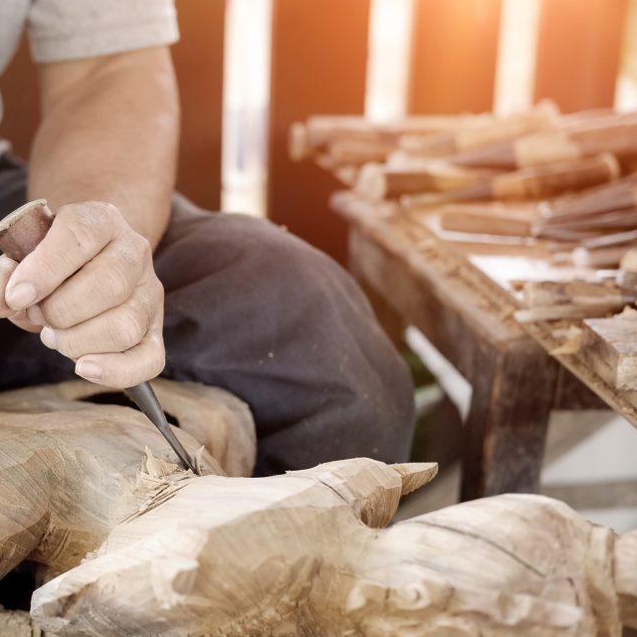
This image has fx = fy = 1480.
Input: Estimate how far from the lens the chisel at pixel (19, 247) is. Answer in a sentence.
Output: I'd say 109.6 cm.
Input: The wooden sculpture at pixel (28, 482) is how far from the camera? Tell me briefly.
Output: Maybe 117.1 cm.
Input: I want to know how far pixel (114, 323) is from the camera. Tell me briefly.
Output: Roughly 111.3 cm from the viewpoint.
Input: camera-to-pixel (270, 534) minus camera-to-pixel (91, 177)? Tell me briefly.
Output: Something like -39.3 cm.
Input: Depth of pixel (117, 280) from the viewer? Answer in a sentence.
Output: The depth is 111.5 cm.
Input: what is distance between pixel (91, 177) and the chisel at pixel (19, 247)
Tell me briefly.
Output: Somewhere around 32.9 cm.
